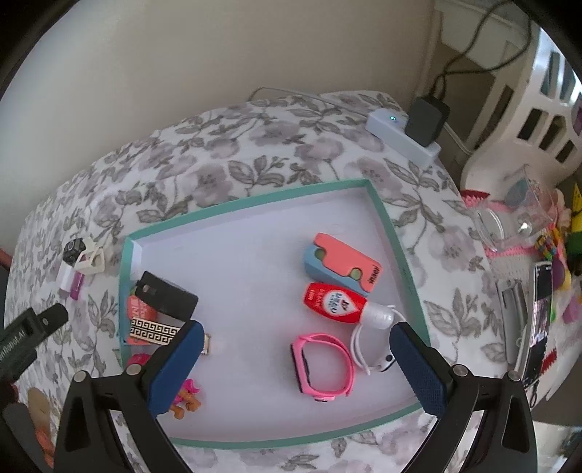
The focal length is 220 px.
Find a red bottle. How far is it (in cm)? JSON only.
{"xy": [336, 302], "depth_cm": 17.3}
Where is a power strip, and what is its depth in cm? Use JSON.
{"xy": [385, 123], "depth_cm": 26.4}
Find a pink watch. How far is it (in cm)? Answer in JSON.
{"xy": [302, 370], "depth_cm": 16.3}
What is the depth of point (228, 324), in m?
0.200
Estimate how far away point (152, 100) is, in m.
0.305
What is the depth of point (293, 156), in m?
0.277
